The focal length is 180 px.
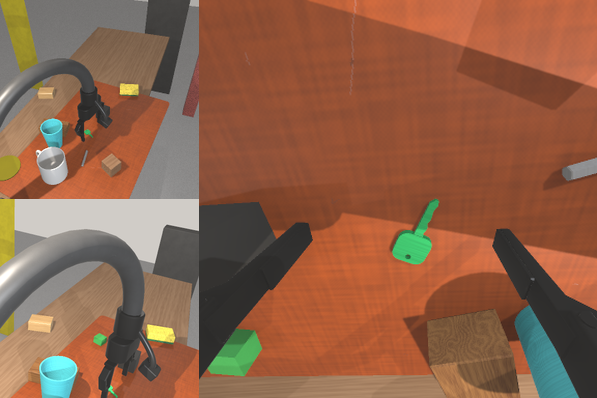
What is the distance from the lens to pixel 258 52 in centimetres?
8.5

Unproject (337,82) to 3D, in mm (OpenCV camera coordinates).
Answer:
(-27, -53, 87)

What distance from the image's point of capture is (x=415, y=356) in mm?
180

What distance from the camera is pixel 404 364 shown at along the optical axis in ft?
0.62

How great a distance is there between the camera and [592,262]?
0.12m

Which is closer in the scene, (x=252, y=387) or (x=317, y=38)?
(x=317, y=38)

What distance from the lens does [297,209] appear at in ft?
0.39

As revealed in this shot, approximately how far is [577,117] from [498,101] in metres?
0.04

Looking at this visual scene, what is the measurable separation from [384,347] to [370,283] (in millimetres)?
86

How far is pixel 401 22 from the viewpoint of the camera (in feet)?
0.25

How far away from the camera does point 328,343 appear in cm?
18.0

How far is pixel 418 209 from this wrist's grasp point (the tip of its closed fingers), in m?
0.02

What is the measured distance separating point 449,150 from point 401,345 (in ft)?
0.60

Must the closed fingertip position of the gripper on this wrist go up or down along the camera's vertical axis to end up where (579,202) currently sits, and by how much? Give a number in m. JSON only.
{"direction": "up", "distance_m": 0.019}

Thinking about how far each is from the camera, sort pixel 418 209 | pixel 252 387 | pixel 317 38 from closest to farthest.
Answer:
pixel 317 38 < pixel 418 209 < pixel 252 387

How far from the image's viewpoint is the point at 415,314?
15.3 centimetres

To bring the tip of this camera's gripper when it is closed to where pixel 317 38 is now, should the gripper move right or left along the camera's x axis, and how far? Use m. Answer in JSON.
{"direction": "left", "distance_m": 0.036}

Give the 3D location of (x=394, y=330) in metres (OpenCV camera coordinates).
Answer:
(-0.002, 0.116, 0.164)

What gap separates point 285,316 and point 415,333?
11.4 cm

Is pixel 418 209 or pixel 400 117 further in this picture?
pixel 418 209

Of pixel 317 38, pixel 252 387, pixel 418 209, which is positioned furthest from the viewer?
pixel 252 387

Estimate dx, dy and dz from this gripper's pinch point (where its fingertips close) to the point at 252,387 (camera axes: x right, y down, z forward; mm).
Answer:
(-177, 208, 129)

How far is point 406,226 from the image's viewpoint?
0.12m

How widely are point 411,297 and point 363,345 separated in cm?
8.2

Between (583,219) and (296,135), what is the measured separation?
0.559ft

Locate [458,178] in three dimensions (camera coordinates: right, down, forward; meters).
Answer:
(0.034, -0.011, 0.100)
